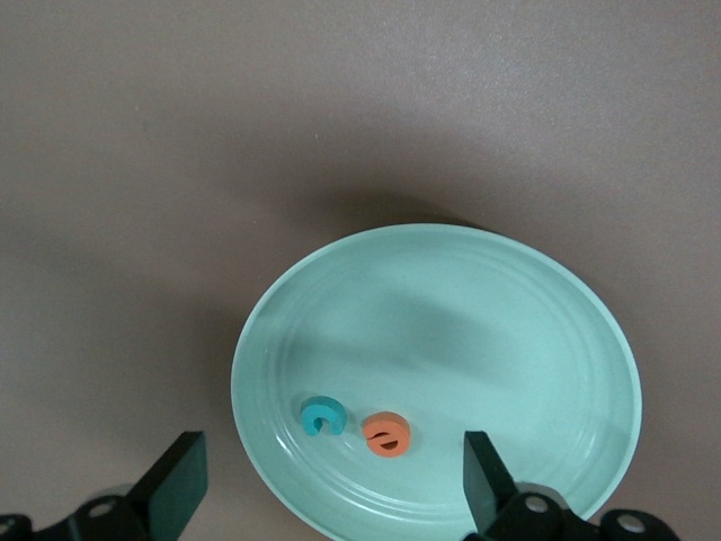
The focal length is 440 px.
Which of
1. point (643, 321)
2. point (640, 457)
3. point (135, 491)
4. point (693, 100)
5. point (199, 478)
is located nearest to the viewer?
point (135, 491)

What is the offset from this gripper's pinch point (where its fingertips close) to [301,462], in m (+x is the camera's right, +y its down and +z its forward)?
(-0.026, 0.046, 0.086)

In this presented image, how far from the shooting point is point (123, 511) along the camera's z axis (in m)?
0.10

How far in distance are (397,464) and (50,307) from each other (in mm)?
225

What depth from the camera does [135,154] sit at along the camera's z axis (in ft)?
0.72

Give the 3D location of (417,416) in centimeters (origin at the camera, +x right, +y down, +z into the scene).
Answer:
(3.0, 7.8, 24.1)

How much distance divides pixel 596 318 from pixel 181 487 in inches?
6.89

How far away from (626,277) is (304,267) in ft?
0.50

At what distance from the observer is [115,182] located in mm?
225

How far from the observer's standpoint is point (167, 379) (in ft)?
0.86

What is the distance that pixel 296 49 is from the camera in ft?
0.63

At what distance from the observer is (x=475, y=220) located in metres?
0.21

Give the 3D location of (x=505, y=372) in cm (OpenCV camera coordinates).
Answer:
(7.3, 5.0, 22.5)

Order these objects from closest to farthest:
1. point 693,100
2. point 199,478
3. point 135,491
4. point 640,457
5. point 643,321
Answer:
point 135,491 < point 199,478 < point 693,100 < point 643,321 < point 640,457

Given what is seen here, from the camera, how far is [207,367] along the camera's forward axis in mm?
255

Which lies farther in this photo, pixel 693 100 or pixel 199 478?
pixel 693 100

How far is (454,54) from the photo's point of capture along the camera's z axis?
18.4cm

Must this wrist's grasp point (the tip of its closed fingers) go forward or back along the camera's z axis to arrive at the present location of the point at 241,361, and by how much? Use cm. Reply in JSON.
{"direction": "forward", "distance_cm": 5.4}

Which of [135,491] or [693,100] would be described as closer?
[135,491]

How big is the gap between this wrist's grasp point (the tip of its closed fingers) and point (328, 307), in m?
0.08

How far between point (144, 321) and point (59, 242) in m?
0.06

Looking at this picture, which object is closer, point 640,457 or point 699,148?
point 699,148

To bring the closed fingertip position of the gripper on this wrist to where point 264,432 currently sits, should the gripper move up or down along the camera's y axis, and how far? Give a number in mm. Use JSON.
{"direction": "down", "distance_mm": 24}

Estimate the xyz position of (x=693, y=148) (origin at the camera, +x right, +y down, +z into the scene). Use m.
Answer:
(0.139, -0.054, 0.183)

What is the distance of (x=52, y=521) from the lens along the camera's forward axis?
12.51 inches

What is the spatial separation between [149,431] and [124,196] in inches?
5.92

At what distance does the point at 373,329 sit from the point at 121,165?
0.506 ft
